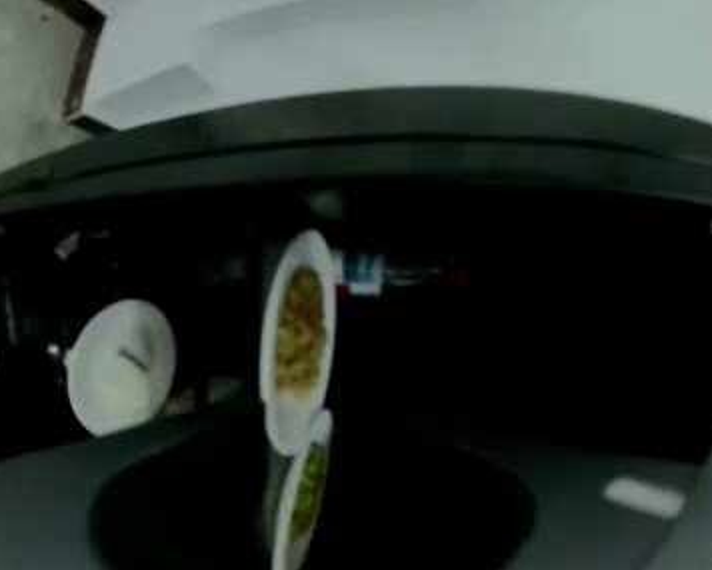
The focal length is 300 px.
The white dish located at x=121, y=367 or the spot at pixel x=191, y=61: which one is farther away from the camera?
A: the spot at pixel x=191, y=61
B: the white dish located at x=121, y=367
A
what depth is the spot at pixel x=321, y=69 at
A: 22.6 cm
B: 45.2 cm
B
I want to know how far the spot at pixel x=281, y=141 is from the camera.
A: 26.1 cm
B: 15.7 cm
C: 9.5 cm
C
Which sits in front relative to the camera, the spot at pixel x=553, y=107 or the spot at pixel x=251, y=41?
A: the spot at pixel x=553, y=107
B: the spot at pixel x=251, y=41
A
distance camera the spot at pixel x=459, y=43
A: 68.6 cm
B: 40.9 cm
B
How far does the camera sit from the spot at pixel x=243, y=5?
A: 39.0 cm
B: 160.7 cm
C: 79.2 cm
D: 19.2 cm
A
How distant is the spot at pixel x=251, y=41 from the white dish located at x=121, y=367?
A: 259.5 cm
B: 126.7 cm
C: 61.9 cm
C
